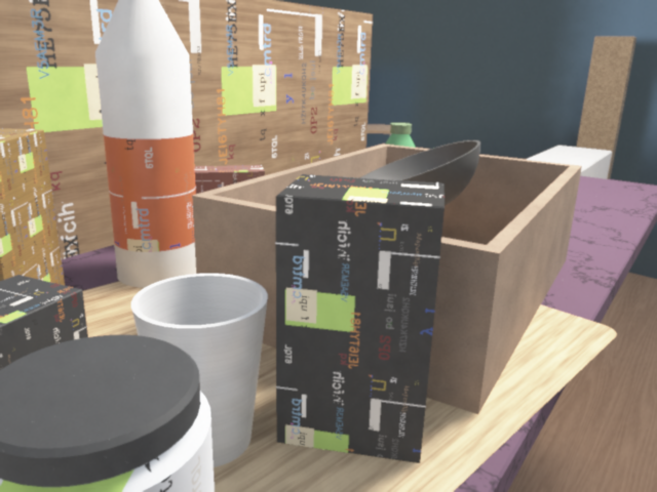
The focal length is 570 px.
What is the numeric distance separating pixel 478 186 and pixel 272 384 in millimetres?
424

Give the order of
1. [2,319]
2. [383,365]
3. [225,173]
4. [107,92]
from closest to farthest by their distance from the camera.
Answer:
[383,365] → [2,319] → [107,92] → [225,173]

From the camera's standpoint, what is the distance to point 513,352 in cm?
48.1

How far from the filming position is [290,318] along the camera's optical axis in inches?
13.03

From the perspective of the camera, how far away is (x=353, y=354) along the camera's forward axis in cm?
33.0

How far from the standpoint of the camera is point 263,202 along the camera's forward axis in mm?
552

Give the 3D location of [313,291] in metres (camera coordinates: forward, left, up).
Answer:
(0.323, 0.009, -0.026)

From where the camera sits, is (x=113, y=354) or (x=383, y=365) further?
(x=383, y=365)

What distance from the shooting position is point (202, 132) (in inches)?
41.55

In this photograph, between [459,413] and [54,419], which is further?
[459,413]

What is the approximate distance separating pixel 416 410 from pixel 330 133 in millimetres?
1127

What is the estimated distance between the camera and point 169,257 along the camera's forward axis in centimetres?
58.8

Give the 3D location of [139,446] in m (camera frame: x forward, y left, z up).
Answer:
(0.185, 0.062, -0.066)

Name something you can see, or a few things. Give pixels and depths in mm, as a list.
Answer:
- box (355, 313): 322 mm
- cup (213, 344): 302 mm

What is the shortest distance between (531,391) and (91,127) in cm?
74.1

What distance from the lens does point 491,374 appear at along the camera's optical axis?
410 millimetres

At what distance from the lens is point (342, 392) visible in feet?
1.115

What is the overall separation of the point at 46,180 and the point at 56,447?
399 millimetres
